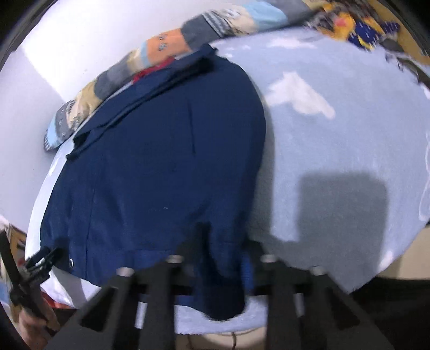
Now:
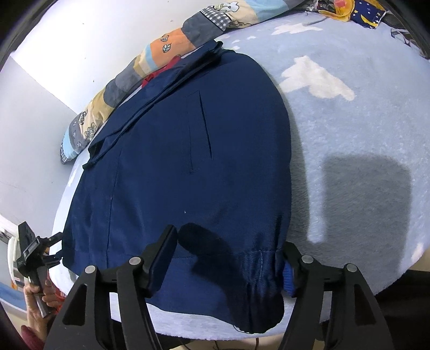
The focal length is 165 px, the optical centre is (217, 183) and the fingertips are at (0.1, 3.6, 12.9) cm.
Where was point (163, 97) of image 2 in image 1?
[153, 96]
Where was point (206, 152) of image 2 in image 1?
[190, 153]
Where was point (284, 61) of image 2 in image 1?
[273, 74]
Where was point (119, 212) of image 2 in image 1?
[101, 205]
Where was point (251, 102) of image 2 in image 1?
[237, 110]
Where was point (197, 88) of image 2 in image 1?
[187, 92]
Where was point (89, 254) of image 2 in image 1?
[68, 246]
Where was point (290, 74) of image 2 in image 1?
[277, 88]
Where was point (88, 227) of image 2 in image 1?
[69, 219]
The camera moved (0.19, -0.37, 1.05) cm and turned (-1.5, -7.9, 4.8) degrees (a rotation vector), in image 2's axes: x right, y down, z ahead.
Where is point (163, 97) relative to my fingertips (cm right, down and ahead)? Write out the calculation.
Match in image 1: (153, 96)
Lens distortion: too large to triangulate
Depth ~ 25.4 cm
Right of the camera ~ -9.6 cm
Down from the camera ~ -15.5 cm
From the fingertips = (right, down, depth) - fingertips = (-9.6, -15.5, 25.4) - (0.1, 3.6, 12.9) = (-9.7, -19.1, 12.5) cm
If I closed now, would that point be between the fingertips? no
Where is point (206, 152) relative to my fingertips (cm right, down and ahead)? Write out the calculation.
Match in image 1: (190, 153)
Lens distortion: small
With the camera's turn undone = (190, 153) rotated by (1.5, 7.9, -4.8) degrees = (210, 150)
Parallax in x = 210 - 206 = 4 px, too small to triangulate
Depth ~ 14.6 cm
Right of the camera = (x - centre x) * depth / focal length = (206 - 217) * 14.6 / 165 = -1.0 cm
Down from the camera = (y - centre y) * depth / focal length = (152 - 183) * 14.6 / 165 = -2.7 cm
From the fingertips = (right, down, depth) - fingertips = (-1.0, -2.7, 14.6) - (0.1, 3.6, 12.9) = (-1.1, -6.3, 1.7) cm
If I closed now, would that point be between the fingertips? no
